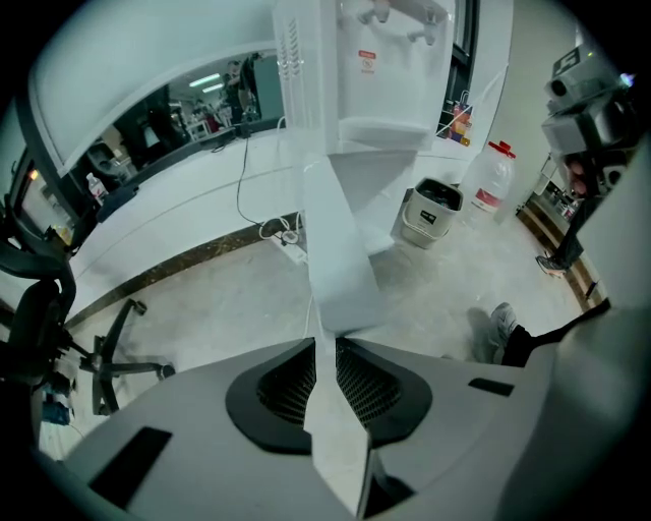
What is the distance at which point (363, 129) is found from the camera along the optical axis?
0.205m

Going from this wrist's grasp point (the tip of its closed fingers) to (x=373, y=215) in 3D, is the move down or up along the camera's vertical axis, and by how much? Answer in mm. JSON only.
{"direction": "up", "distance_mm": 226}

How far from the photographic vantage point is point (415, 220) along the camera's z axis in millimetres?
554

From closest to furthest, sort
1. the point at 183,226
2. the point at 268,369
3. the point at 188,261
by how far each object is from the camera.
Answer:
1. the point at 268,369
2. the point at 183,226
3. the point at 188,261

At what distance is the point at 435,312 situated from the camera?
45.5cm

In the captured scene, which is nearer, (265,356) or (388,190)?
(265,356)

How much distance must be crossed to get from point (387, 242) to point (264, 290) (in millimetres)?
495

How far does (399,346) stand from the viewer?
402mm

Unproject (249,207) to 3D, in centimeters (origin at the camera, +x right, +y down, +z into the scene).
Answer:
(-27.9, -20.5, 52.0)

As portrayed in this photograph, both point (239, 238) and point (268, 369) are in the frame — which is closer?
point (268, 369)

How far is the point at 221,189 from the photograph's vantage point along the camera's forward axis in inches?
17.12

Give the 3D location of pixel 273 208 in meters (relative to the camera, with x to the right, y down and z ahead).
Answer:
(-0.201, -0.210, 0.562)

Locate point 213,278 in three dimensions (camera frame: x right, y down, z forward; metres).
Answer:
(-0.461, 0.068, 0.551)

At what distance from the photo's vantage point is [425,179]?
59.2cm

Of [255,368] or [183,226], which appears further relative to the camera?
[183,226]

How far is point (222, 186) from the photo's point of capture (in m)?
0.429

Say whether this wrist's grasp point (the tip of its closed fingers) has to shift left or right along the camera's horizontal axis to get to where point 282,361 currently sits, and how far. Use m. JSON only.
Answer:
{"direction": "left", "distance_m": 0.030}

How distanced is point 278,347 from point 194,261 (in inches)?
29.17

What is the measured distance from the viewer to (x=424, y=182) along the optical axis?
0.598 meters

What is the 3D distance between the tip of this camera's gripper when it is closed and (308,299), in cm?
40.2

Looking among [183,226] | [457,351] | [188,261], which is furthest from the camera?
[188,261]

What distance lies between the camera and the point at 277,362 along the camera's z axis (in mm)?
68

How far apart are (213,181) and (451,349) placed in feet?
3.143

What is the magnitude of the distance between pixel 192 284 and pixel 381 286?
76.7 centimetres

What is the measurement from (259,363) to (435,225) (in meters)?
0.661

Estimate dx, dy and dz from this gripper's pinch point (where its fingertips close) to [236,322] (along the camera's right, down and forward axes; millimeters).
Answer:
(-304, 149, 345)

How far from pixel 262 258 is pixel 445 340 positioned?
28.83 inches
